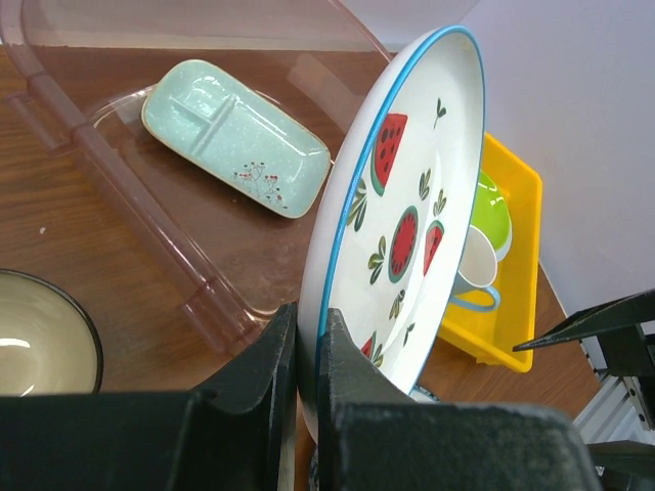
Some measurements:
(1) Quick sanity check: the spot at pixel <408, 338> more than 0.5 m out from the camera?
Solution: no
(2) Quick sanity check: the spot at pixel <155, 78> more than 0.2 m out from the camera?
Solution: yes
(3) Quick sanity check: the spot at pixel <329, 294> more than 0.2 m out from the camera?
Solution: no
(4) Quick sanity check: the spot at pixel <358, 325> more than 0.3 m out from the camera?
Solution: no
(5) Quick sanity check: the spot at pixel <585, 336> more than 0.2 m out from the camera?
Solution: yes
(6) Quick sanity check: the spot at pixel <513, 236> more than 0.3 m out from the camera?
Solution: yes
